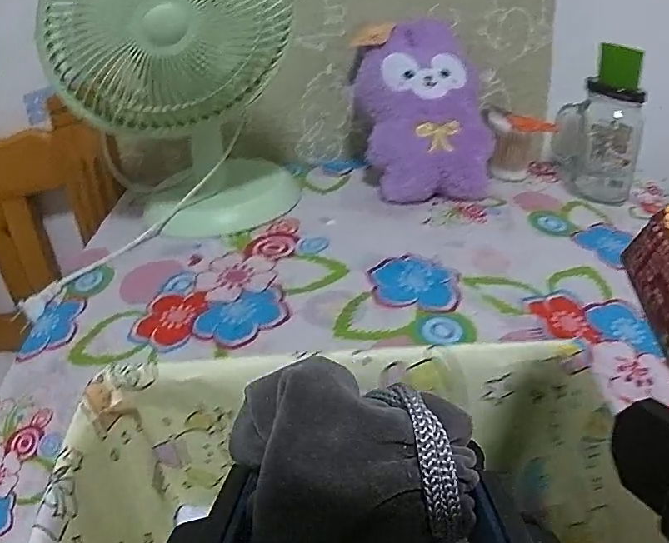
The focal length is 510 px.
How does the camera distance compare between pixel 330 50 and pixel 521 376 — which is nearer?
pixel 521 376

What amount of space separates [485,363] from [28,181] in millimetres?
646

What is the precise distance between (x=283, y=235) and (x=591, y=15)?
1.666 ft

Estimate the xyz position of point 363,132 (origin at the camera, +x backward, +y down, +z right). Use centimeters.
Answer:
(-65.3, -18.3, 3.6)

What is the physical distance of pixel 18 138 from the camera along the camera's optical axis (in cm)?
56.8

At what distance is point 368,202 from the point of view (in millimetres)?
553

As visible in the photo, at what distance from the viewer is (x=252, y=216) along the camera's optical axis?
0.52 m

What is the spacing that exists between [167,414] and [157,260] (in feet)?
0.98

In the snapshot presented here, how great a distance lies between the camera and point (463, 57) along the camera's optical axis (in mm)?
552

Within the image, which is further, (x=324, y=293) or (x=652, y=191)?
(x=652, y=191)

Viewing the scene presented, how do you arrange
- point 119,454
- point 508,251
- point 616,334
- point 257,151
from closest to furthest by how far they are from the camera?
point 119,454
point 616,334
point 508,251
point 257,151

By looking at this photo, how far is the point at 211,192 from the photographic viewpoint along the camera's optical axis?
0.54 m

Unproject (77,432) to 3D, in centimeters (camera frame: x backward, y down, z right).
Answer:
(-16.4, 5.6, -9.5)

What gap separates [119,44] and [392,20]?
1.148 ft

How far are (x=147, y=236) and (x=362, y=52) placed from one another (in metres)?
0.33

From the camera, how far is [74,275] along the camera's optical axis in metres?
0.45

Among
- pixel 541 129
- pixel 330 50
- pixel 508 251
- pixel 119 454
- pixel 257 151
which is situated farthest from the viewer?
pixel 257 151

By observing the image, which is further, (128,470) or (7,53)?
(7,53)

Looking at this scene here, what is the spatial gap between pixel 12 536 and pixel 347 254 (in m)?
0.35

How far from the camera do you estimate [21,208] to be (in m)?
0.63

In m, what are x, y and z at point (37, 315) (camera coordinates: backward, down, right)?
(-0.407, 0.031, -0.269)

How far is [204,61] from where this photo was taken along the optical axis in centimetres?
38.8

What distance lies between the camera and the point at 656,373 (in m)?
0.31
